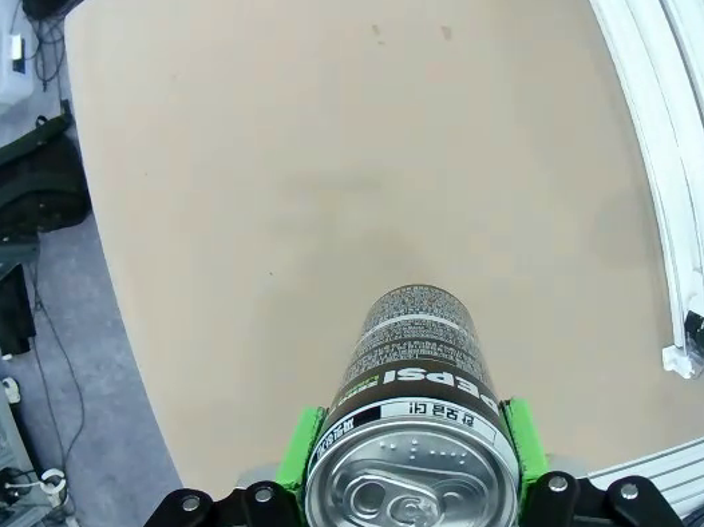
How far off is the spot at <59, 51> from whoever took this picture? Approx. 4.6 ft
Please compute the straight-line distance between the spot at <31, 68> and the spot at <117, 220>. Approx. 5.0 ft
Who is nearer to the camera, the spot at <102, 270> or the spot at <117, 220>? The spot at <117, 220>
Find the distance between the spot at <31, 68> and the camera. Approx. 4.6 ft
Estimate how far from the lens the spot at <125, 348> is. Approx. 4.9 ft
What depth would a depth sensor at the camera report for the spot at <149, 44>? Approx. 1.3 ft
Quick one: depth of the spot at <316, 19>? Approx. 1.2 ft
